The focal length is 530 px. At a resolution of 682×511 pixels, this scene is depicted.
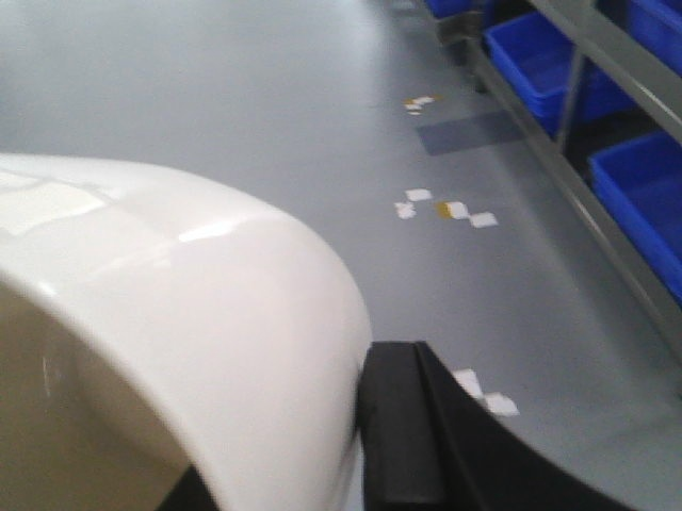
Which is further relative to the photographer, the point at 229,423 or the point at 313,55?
the point at 313,55

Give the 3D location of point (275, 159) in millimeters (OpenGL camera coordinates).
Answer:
(-237, 292, -1960)

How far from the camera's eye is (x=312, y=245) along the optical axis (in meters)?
0.135

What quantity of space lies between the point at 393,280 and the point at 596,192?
0.595 m

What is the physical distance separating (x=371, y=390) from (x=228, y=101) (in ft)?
7.767

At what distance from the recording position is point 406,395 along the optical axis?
94mm

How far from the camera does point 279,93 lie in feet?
7.427

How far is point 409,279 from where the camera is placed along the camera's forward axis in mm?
1414

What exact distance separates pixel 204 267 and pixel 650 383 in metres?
1.191

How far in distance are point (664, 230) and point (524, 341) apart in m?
0.479

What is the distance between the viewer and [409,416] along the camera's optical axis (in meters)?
0.088

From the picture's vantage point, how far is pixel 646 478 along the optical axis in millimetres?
1143

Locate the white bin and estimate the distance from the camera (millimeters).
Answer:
(182,309), 89 millimeters

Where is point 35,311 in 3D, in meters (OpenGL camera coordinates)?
(-0.095, -0.023, -0.167)

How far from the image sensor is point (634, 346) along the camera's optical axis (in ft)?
3.607

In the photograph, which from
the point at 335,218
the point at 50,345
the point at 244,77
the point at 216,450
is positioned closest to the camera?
the point at 216,450

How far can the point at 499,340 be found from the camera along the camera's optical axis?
1230 mm

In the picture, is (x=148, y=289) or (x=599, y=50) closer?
(x=148, y=289)
